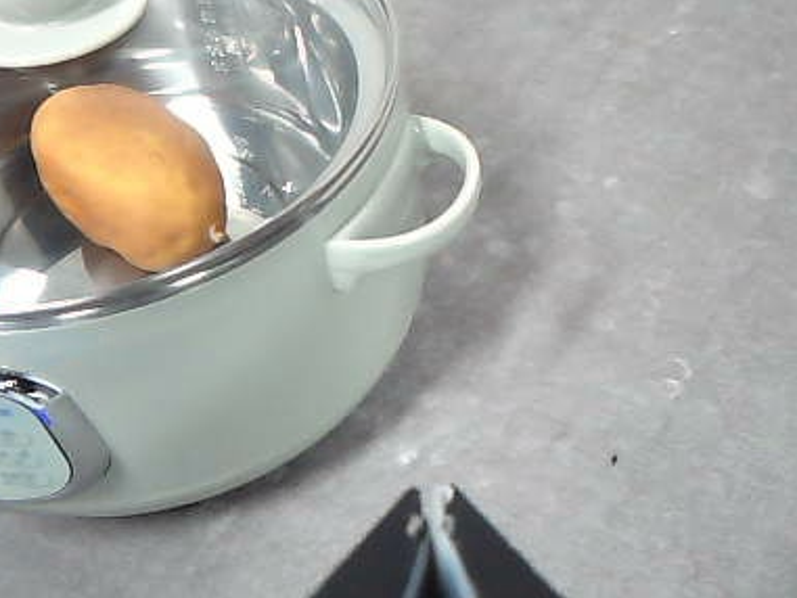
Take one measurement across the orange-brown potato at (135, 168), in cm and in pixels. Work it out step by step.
Actual size ≈ 6.0 cm
Opposite edges: (77, 227), (182, 122)
Apparent size = √((182 - 77)² + (227 - 122)²) = 148 px
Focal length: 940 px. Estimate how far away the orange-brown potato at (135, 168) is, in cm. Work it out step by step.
Distance from the camera = focal length × actual size / apparent size = 940 × 6.0 / 148 = 38.1 cm
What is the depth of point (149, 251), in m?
0.379
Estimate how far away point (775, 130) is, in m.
0.515
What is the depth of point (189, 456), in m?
0.336
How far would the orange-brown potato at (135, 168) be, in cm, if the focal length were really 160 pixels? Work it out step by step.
Distance from the camera = focal length × actual size / apparent size = 160 × 6.0 / 148 = 6.5 cm
